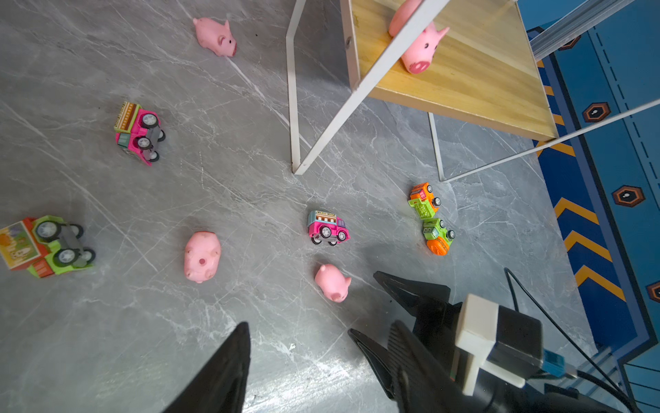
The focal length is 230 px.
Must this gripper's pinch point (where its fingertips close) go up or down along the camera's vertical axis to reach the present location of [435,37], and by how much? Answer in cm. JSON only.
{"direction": "up", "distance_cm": 16.3}

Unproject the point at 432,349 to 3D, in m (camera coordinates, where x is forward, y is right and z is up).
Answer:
(0.226, 0.109, -0.134)

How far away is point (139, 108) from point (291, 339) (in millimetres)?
273

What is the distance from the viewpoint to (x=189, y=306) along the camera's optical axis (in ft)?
0.745

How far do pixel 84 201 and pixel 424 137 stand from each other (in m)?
0.479

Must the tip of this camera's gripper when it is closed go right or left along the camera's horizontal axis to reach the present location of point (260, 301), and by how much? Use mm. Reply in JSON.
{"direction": "left", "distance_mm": 67}

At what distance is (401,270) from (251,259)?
0.217m

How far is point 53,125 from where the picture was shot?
0.214m

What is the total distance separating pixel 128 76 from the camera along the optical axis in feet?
0.814

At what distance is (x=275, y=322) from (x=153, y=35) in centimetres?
33.8

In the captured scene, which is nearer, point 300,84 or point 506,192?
point 300,84

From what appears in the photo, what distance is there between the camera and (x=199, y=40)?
279 millimetres

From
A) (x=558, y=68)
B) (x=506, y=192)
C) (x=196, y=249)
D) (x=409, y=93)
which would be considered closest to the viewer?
(x=409, y=93)

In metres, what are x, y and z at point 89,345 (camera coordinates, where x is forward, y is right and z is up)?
(0.193, -0.194, -0.112)

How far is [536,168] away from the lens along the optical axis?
0.593 m

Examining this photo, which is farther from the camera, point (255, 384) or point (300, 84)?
point (300, 84)

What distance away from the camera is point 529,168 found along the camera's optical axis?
1.894 ft

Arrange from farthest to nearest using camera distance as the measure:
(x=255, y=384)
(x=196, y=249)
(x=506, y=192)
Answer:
(x=506, y=192) > (x=255, y=384) > (x=196, y=249)

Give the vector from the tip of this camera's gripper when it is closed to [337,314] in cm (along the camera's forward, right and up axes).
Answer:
(19.3, 2.0, -7.9)

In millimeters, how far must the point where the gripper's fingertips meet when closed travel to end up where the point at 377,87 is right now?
156

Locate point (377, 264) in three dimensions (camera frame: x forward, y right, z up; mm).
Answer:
(328, 79, -83)

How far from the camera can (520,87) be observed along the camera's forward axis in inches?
10.64

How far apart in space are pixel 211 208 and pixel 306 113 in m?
0.179

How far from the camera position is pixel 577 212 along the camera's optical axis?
0.592m

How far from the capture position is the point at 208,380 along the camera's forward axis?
0.212 ft

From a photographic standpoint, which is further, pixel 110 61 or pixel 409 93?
pixel 110 61

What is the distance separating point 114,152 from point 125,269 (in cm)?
10.7
